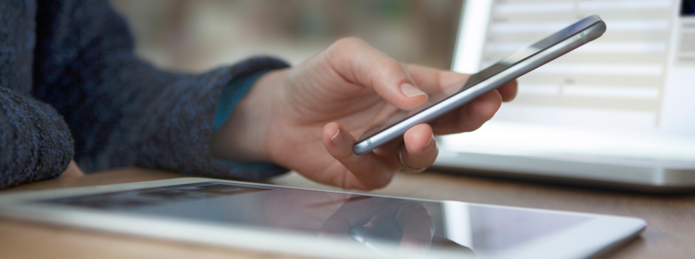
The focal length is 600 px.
Depth comparison between the smartphone and pixel (386, 155): which is farther?
[a] the smartphone [b] pixel (386, 155)
[b] pixel (386, 155)
Range to pixel (262, 122)?
[a] 114.7 centimeters [b] 25.0 centimeters [c] 41.5 centimeters [d] 69.0 centimeters
[c] 41.5 centimeters
Pixel (335, 105) — depth?
[a] 76.5 centimeters [b] 39.5 centimeters
[b] 39.5 centimeters
what is distance of pixel (511, 165) to the camera
[a] 103.9 centimeters [b] 64.8 centimeters [c] 40.4 centimeters [d] 25.2 centimeters
[c] 40.4 centimeters
